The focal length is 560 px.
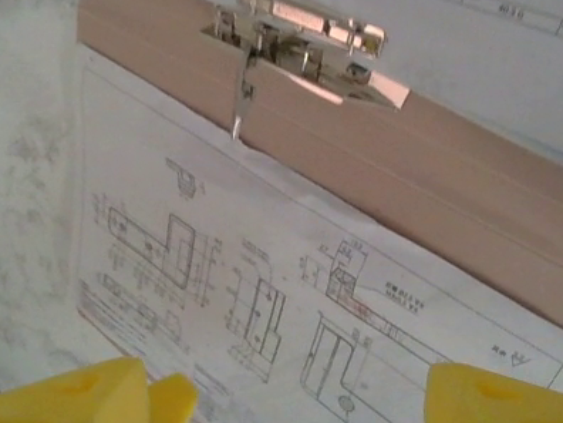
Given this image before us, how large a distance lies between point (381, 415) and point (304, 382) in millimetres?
45

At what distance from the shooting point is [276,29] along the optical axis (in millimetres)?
226

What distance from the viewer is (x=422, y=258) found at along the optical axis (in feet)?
0.728

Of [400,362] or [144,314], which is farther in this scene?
[144,314]

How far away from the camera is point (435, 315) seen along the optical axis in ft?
0.747

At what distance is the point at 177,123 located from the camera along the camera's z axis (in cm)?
28.7

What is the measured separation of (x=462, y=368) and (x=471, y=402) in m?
0.012

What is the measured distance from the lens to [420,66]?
0.633ft

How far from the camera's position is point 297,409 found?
1.007 feet

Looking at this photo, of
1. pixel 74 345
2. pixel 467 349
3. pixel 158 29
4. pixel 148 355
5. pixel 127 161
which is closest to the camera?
pixel 467 349

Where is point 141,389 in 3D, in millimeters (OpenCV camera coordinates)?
(-23, 29, 92)

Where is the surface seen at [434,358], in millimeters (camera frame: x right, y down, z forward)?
(64, 61, 236)

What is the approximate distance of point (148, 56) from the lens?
282 mm

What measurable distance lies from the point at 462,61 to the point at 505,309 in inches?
3.60

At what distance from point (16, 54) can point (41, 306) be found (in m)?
0.221

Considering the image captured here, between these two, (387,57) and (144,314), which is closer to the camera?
(387,57)

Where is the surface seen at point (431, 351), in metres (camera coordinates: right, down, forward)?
(0.062, 0.057, 0.235)

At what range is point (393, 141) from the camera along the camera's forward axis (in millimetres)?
211

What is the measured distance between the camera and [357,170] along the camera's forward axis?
0.226 metres

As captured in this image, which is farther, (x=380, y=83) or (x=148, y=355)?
(x=148, y=355)

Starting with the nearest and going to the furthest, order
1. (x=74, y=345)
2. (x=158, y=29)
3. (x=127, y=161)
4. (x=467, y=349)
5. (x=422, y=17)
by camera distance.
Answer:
(x=422, y=17) → (x=467, y=349) → (x=158, y=29) → (x=127, y=161) → (x=74, y=345)

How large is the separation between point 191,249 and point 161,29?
0.397 ft

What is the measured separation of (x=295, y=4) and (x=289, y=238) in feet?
0.347
